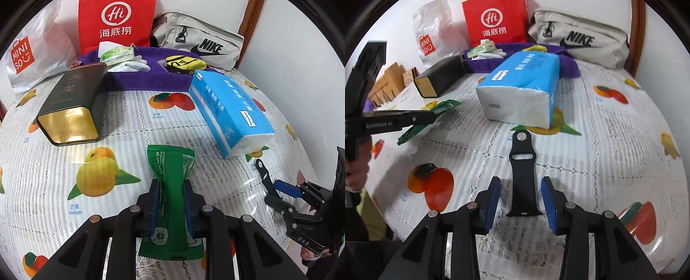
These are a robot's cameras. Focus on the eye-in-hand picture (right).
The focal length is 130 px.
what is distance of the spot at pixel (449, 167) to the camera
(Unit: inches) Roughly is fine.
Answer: 6in
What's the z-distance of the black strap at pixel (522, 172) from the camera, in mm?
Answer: 130mm
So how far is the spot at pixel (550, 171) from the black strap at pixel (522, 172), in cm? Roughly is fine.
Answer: 3cm
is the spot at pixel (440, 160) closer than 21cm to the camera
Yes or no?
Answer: yes
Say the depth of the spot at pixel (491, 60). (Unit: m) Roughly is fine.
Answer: 0.26m
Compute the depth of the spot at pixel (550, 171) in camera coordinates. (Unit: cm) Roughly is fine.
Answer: 13cm
